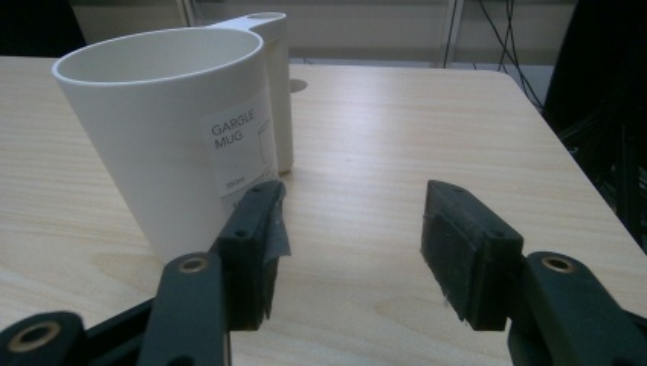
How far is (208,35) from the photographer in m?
0.156

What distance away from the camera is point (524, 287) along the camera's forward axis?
6.5 centimetres

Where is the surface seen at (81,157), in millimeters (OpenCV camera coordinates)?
(-193, -20, 263)

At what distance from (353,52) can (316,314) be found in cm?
149.4

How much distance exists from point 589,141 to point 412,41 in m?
0.758

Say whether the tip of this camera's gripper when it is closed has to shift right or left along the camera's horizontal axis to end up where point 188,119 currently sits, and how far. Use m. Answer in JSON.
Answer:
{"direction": "left", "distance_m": 0.052}

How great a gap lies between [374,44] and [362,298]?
1.471 m

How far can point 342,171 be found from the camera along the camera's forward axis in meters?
0.231

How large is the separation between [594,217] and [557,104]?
1194 millimetres

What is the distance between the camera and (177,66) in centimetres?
15.9

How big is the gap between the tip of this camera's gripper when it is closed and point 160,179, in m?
0.068

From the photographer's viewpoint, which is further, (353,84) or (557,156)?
(353,84)

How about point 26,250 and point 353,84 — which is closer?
point 26,250

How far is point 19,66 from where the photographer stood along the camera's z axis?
485mm

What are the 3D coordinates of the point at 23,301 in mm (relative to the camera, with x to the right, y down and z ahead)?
(-141, 55, 155)

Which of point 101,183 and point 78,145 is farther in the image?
point 78,145

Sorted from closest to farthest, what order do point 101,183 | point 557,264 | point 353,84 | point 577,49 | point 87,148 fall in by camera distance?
point 557,264
point 101,183
point 87,148
point 353,84
point 577,49

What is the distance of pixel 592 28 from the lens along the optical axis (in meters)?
0.955

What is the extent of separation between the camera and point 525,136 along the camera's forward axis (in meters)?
0.262

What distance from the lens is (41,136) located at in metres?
0.295

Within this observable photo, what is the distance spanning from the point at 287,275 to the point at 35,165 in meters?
0.234

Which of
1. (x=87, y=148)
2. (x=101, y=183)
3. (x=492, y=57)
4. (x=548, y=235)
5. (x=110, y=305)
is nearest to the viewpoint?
(x=110, y=305)

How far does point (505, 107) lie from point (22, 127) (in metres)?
0.456

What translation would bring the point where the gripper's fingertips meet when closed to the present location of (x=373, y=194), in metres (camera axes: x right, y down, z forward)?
(0.023, 0.001, 0.098)

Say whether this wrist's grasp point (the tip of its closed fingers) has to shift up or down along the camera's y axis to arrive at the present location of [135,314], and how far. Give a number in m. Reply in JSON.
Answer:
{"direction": "down", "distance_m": 0.019}

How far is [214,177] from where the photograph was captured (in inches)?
4.82

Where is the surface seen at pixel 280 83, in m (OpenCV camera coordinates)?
(-0.024, -0.056, 0.187)
